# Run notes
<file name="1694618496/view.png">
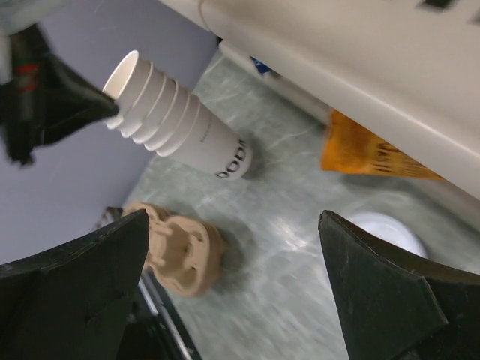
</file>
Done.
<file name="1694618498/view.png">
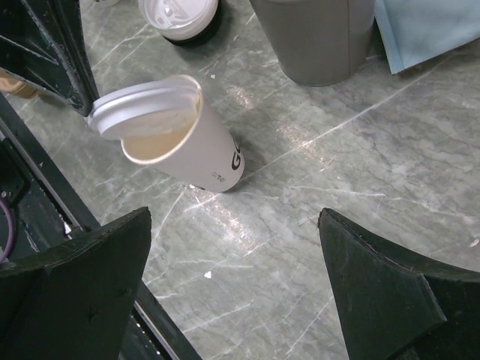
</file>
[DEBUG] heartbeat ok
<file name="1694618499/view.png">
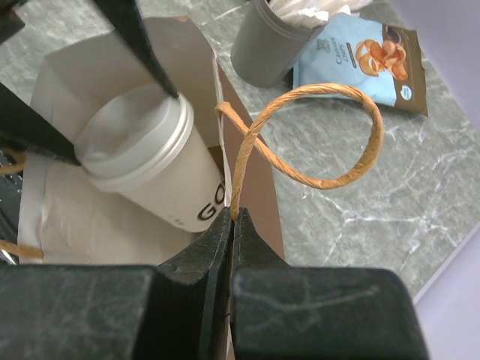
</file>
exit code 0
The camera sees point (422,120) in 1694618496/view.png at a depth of 119mm.
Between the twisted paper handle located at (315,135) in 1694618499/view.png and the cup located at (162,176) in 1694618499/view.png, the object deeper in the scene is the twisted paper handle.
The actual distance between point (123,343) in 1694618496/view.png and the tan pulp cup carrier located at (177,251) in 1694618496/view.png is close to 175mm.
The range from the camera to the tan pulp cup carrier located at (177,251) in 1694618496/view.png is 455mm.
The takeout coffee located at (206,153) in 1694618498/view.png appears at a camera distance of 246mm.
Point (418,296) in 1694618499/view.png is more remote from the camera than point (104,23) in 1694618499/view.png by 70mm.
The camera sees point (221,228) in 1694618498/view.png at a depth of 342mm.
